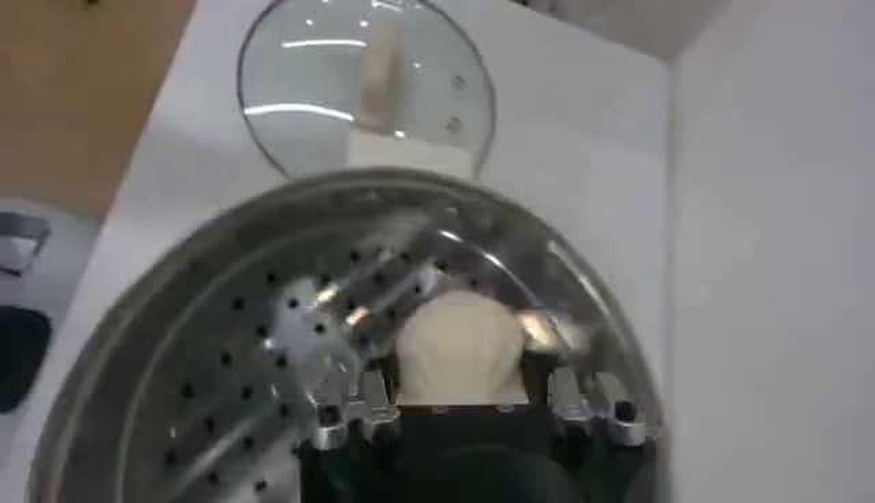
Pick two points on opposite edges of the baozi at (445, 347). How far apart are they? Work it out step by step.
Real span ≈ 5.7 cm
Edge pixels: (395, 347), (522, 347)
Apparent span = 522 − 395 = 127 px
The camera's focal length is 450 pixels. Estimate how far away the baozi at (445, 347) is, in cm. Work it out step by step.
Distance from the camera = focal length × real span / apparent span = 450 × 5.7 / 127 = 20.2 cm
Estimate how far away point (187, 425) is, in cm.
24.5
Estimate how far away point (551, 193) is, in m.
0.530
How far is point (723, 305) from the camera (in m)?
0.466
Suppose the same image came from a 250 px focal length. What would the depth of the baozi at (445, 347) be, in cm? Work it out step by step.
Distance from the camera = focal length × real span / apparent span = 250 × 5.7 / 127 = 11.2 cm
